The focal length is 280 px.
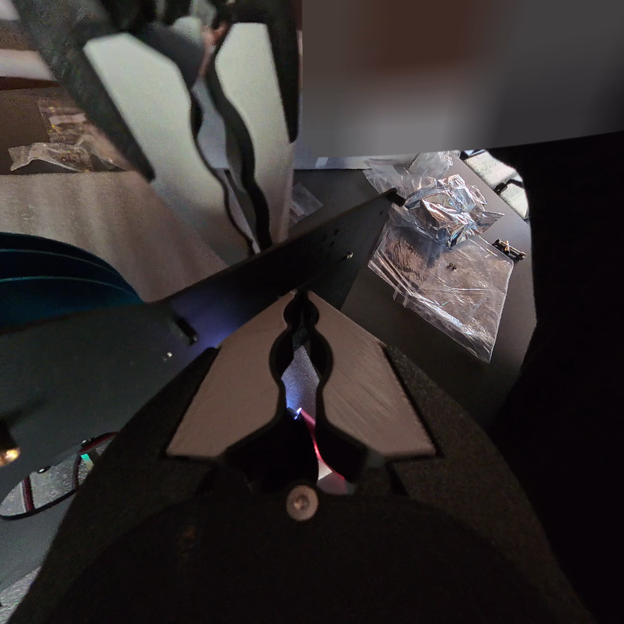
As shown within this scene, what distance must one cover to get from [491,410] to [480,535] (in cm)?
28.6

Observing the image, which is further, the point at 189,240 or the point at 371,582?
the point at 189,240

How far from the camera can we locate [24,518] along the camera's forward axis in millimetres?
107

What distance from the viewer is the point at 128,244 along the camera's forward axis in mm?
238

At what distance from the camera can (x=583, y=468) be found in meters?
0.175

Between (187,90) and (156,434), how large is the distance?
118 millimetres

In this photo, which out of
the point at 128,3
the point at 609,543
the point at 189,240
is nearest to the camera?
the point at 128,3

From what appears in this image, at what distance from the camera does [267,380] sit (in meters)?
0.081

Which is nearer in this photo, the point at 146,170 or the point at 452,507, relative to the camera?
the point at 452,507

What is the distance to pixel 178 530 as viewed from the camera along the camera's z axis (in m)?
0.046

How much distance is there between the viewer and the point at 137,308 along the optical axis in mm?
81

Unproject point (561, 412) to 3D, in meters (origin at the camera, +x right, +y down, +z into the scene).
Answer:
(0.152, 0.062, 0.175)

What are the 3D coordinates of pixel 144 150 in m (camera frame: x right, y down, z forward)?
(-0.061, -0.059, 0.105)

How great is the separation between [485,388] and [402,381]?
0.266 m

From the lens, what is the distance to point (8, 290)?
96 millimetres

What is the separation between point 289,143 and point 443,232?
28.6 centimetres

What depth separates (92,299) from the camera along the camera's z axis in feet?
0.392

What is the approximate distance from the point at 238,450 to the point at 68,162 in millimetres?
325

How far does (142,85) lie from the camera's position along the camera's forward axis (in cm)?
10.0

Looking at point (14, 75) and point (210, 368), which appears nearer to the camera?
point (210, 368)

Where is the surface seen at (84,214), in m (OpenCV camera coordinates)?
(-0.192, -0.082, 0.238)

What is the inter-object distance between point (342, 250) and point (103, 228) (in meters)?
0.209

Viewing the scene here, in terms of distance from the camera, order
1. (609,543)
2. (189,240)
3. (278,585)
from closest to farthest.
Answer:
1. (278,585)
2. (609,543)
3. (189,240)
